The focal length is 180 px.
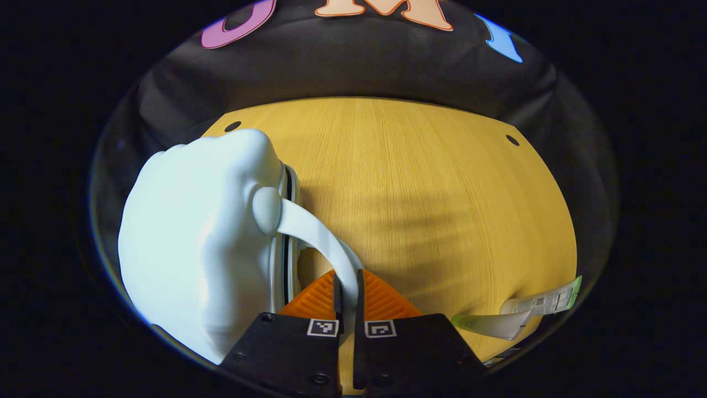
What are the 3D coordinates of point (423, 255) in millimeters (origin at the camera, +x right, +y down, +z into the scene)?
(92, 80, 209)

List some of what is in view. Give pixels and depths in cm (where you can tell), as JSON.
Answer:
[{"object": "suitcase", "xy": [193, 243]}, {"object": "tabletop", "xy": [431, 194], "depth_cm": 25.6}]

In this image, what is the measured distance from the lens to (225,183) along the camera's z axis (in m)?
0.10

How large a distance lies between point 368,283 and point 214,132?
58.6cm

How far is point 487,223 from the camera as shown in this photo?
22.6 cm

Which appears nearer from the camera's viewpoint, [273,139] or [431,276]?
[431,276]

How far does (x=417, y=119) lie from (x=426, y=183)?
0.21 m

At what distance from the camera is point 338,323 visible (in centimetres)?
6.7

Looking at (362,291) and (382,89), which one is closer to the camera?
(362,291)

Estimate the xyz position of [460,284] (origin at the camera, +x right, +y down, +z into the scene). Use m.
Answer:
(0.146, 0.127, 0.183)

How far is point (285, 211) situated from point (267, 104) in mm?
501

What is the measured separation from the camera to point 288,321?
64 millimetres

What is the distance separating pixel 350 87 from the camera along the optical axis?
387mm

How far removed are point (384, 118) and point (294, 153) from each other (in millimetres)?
222

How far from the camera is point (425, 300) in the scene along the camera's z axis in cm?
17.6

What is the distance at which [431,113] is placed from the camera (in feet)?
1.25

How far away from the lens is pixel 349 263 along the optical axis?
0.13 meters
